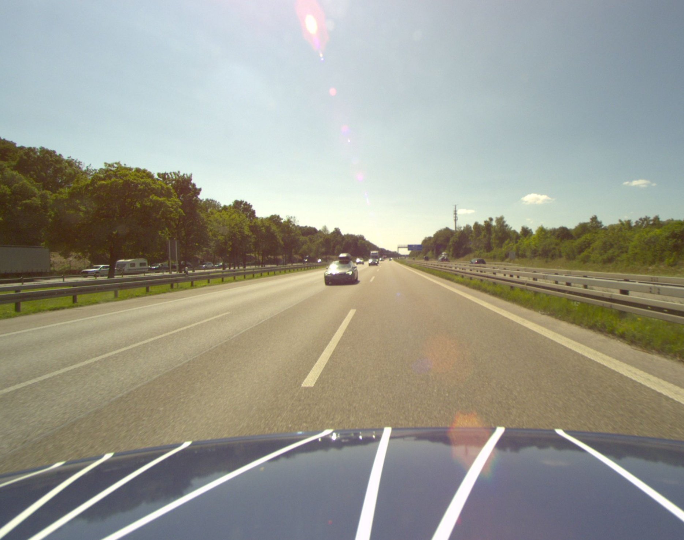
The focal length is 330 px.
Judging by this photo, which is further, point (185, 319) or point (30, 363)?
point (185, 319)

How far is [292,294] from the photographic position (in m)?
16.4

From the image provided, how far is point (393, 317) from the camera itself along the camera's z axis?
29.9 feet

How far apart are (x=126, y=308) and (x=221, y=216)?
37847mm

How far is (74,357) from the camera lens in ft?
22.7

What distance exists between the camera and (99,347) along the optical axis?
25.1ft

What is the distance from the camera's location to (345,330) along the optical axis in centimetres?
788

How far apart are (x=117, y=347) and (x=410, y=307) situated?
7440 mm

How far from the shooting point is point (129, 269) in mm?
57394

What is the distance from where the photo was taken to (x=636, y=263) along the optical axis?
37.3 m

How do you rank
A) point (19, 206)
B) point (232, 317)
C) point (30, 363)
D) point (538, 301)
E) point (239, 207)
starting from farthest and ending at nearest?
1. point (239, 207)
2. point (19, 206)
3. point (232, 317)
4. point (538, 301)
5. point (30, 363)

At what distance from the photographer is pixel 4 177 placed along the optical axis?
49.1 meters

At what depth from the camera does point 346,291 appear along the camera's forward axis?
649 inches

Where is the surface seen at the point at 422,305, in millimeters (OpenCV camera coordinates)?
(2795, 1196, 10982)

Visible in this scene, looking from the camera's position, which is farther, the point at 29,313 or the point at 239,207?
the point at 239,207

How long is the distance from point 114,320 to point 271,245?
51424 mm

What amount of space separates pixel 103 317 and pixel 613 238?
59401 millimetres

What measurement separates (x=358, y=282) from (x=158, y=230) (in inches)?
829

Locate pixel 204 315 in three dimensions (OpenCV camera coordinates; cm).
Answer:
(-418, 143, 1129)

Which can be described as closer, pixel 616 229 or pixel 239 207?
pixel 616 229

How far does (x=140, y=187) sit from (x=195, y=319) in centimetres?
2397

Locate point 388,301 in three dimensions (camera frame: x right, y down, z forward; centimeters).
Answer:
(183, 118, 1243)

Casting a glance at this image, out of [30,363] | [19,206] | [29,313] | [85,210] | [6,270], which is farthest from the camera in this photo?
[19,206]
